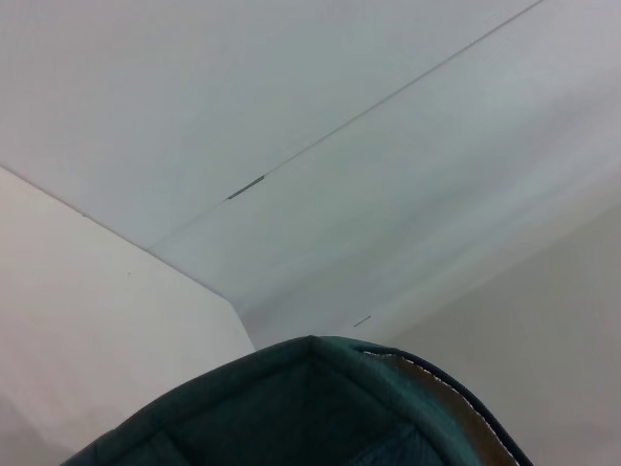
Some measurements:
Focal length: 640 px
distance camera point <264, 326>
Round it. Roughly 1.04 m.
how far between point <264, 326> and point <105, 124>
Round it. Around 0.62 m.
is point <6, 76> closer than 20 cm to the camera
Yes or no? No.
